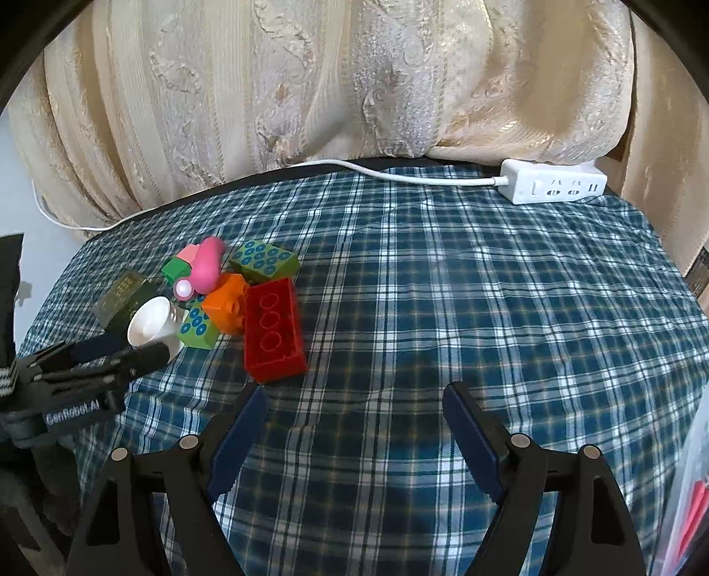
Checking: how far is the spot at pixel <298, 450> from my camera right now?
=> ~12.8cm
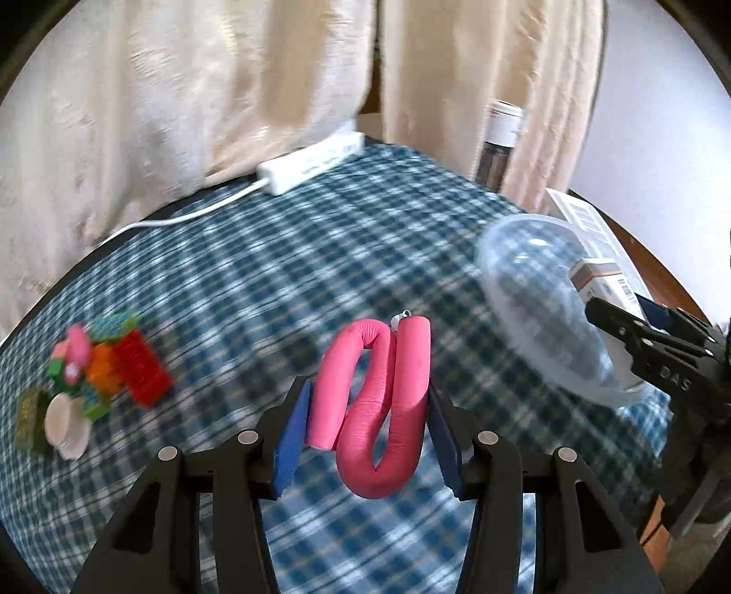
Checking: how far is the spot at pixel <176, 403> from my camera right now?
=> ~16.6cm
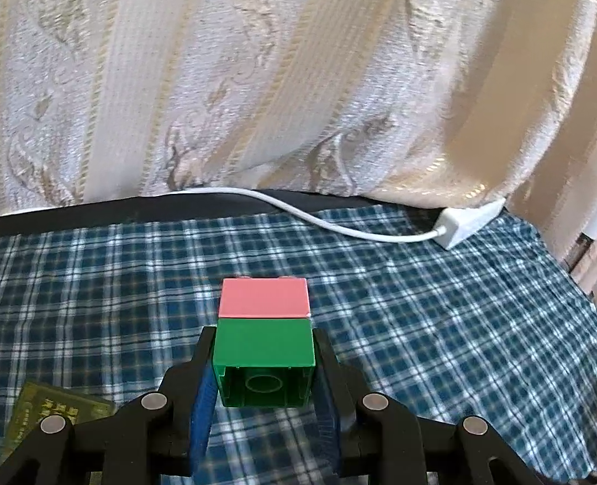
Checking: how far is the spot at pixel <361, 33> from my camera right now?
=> ~24.3cm
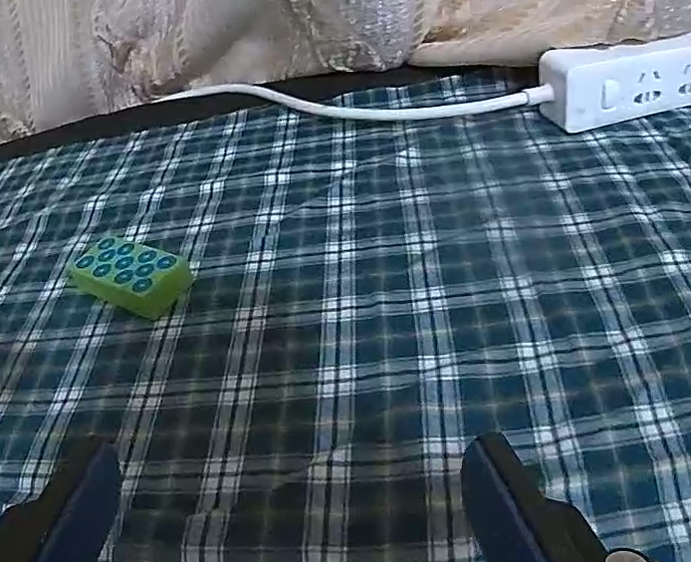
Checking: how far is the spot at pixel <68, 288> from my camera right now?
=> ~30.0cm
